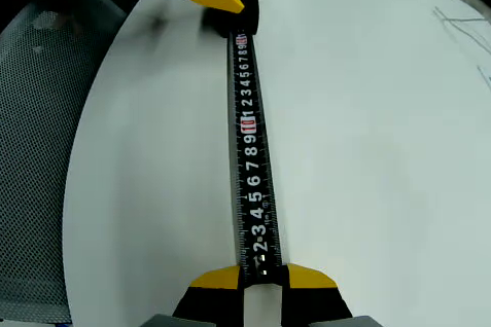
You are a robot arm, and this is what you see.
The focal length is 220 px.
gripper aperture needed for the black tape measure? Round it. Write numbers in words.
One inch
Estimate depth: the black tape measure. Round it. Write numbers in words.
Five inches
